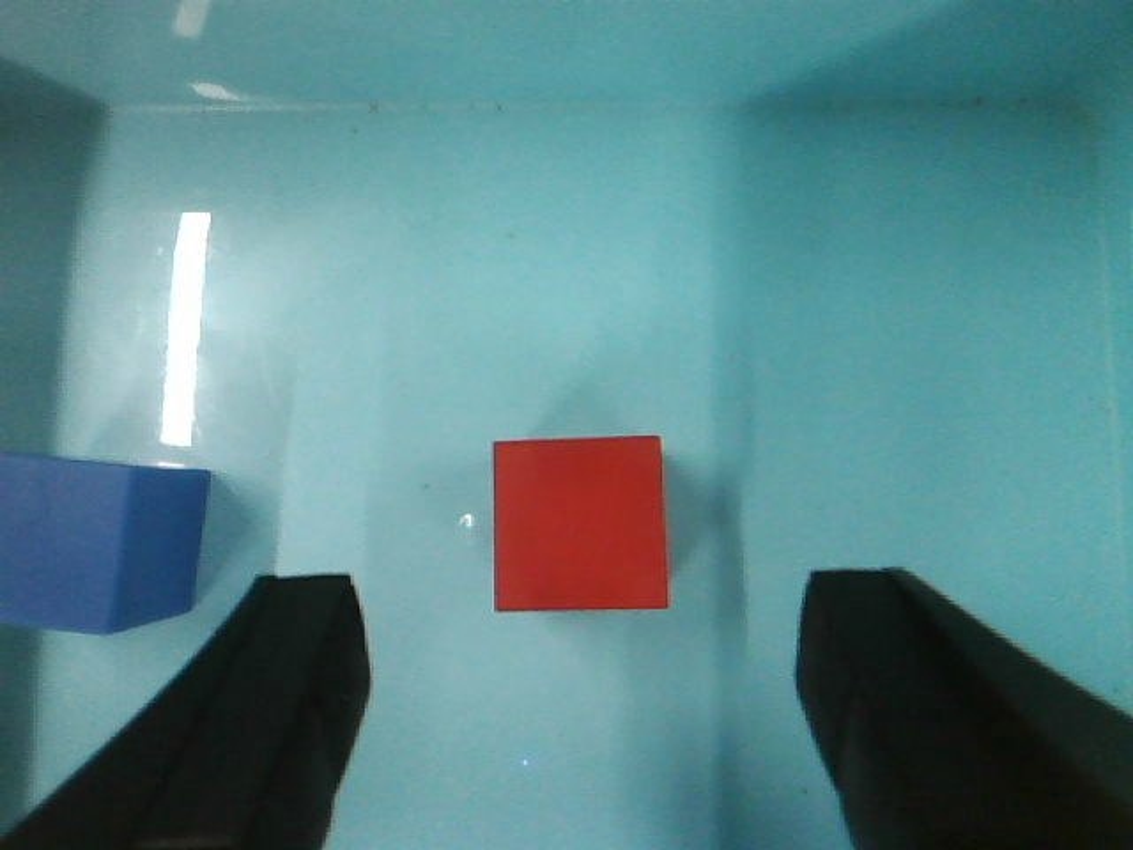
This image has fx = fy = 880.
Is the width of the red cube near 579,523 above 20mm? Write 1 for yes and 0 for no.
1
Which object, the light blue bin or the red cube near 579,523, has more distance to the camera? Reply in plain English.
Out of the light blue bin and the red cube near 579,523, the one further from the camera is the light blue bin.
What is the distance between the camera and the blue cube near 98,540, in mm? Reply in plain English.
In camera coordinates, the blue cube near 98,540 has a depth of 185mm.
